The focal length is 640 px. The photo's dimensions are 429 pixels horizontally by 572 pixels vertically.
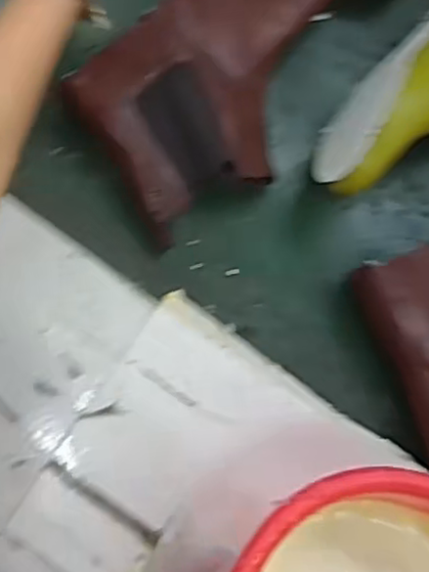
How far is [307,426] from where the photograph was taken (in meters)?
0.462

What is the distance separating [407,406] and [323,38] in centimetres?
33.3

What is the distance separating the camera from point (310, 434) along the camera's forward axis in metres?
0.460

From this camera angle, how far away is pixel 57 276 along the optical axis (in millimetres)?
449

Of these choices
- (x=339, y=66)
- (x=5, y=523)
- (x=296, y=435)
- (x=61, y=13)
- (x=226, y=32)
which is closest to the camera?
(x=61, y=13)

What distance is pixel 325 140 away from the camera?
52.5 centimetres

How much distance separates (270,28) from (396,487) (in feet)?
1.171

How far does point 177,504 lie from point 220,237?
194mm

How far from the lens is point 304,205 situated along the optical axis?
55.0 centimetres

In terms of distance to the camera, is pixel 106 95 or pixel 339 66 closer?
pixel 106 95

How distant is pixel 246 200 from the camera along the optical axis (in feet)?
1.744

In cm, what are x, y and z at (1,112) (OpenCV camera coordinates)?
(-11.4, -9.1, 32.3)

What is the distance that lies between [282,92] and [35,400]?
1.126 ft

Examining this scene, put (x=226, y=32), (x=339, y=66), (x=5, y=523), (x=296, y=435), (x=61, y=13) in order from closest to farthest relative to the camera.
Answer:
(x=61, y=13)
(x=5, y=523)
(x=296, y=435)
(x=226, y=32)
(x=339, y=66)

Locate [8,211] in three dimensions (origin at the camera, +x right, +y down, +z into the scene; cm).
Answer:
(-14.7, -5.2, 44.3)

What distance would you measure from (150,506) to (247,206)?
23.2 centimetres

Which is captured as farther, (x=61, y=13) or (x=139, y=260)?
(x=139, y=260)

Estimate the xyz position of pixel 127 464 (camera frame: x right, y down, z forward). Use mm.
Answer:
(-58, 111, 437)

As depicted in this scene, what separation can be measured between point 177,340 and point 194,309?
28mm

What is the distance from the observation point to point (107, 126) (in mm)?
495

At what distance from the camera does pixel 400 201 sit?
560 millimetres

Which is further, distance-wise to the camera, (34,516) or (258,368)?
(258,368)

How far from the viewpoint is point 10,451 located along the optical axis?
0.421 meters
